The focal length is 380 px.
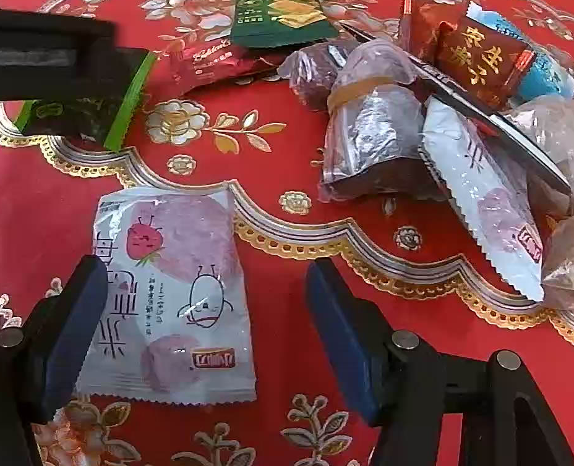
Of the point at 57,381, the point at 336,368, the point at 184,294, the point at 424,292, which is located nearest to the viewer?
the point at 57,381

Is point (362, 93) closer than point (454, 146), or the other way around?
point (454, 146)

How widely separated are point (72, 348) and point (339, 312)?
0.223ft

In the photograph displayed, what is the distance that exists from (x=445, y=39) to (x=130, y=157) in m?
0.159

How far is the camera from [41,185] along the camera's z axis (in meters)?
0.149

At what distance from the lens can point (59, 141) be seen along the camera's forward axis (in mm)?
159

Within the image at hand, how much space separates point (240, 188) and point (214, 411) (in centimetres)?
8.7

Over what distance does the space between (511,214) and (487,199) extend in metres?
0.012

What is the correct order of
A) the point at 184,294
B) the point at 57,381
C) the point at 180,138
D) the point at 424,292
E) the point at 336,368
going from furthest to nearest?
the point at 180,138, the point at 424,292, the point at 184,294, the point at 336,368, the point at 57,381

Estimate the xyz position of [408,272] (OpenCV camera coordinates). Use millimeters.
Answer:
(47, 16, 142)

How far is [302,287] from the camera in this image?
0.453ft

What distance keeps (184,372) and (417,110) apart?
119mm

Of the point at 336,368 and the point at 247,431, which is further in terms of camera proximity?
the point at 247,431

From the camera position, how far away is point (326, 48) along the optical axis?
148 millimetres

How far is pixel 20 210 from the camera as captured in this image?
0.470ft

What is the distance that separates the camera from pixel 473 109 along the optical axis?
130 millimetres

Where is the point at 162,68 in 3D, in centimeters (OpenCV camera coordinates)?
(-6.5, -8.7, 18.1)

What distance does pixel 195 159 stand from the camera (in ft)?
0.519

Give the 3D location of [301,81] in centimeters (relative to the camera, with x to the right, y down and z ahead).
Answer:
(0.7, -6.0, 14.5)

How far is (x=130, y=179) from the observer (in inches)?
6.03

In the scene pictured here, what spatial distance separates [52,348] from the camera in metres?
0.070

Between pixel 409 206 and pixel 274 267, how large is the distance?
0.202 ft

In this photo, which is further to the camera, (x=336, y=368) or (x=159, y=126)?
(x=159, y=126)
